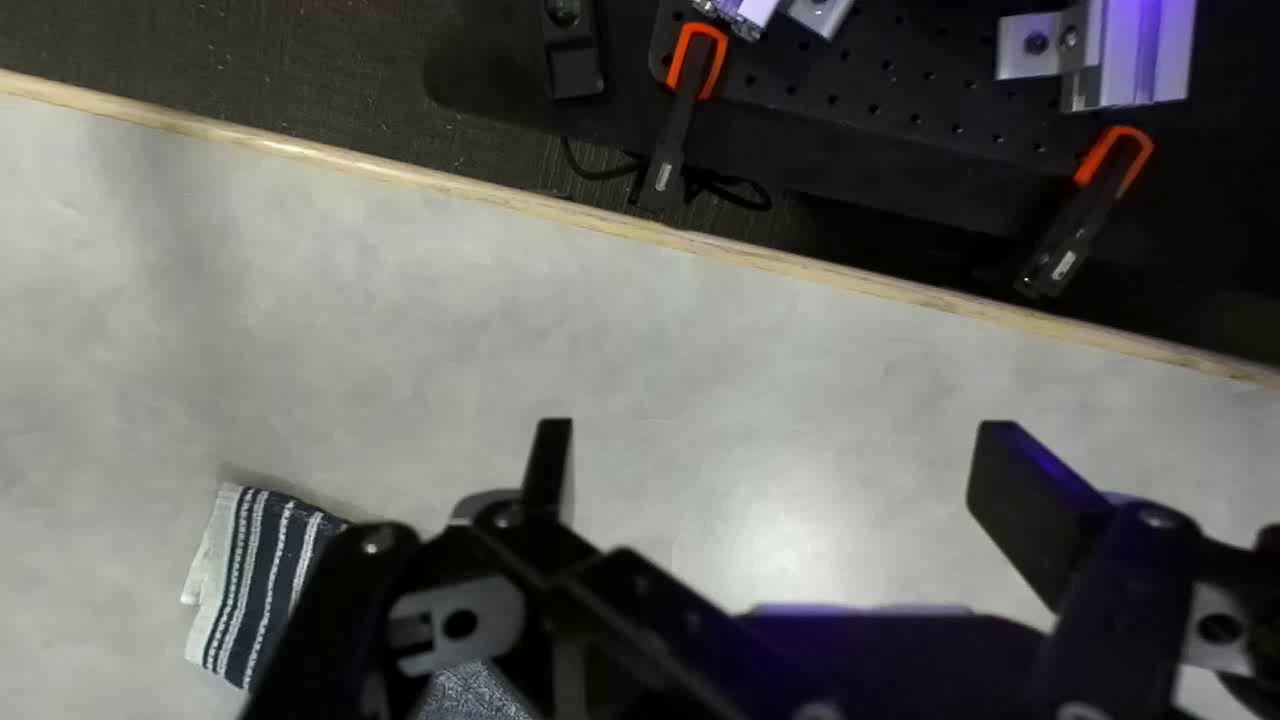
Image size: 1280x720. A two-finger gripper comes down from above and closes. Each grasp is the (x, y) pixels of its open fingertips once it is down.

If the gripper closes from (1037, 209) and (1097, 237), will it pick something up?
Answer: Yes

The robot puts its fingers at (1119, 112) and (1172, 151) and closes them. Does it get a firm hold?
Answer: No

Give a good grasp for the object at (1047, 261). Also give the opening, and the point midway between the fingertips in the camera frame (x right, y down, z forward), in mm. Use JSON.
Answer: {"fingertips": [[1026, 205], [1098, 264]], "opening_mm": 63, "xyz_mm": [266, -81, 463]}

